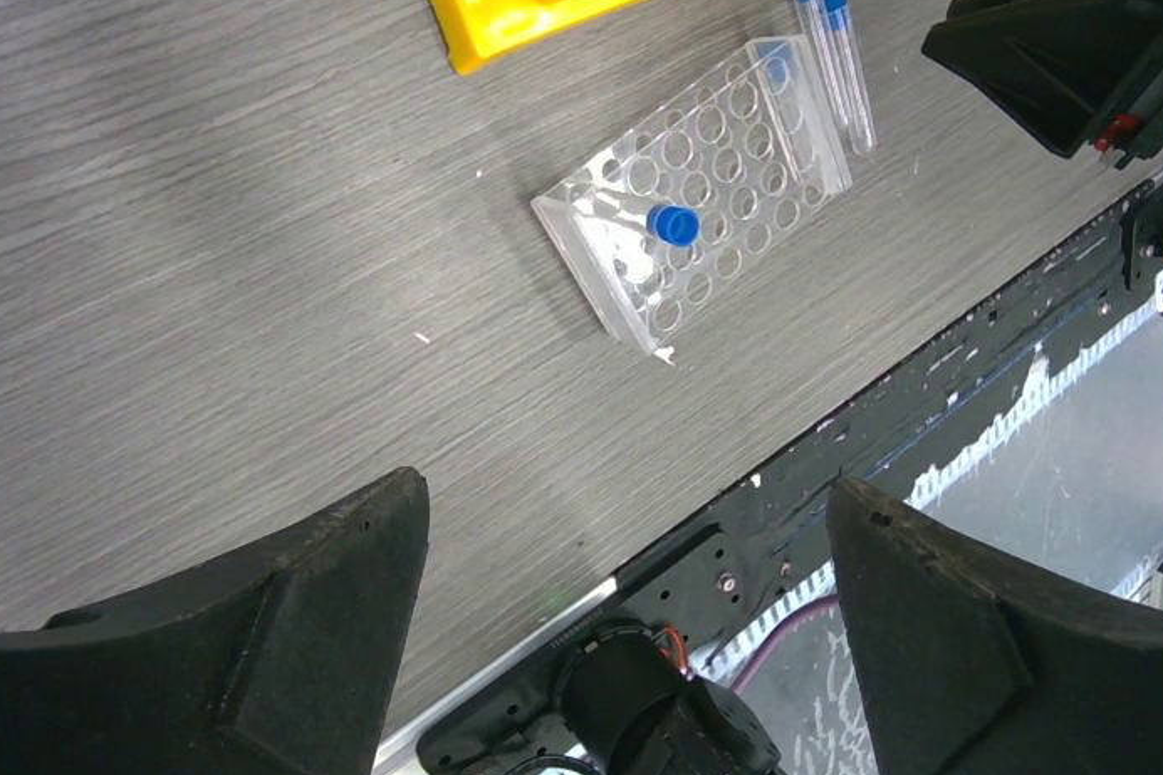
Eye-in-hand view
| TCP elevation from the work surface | 17cm |
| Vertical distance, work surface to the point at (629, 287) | 3cm |
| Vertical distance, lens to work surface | 29cm |
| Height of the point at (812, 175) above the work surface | 3cm |
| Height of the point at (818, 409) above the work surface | 0cm |
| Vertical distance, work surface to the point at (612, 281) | 3cm |
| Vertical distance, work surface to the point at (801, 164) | 3cm |
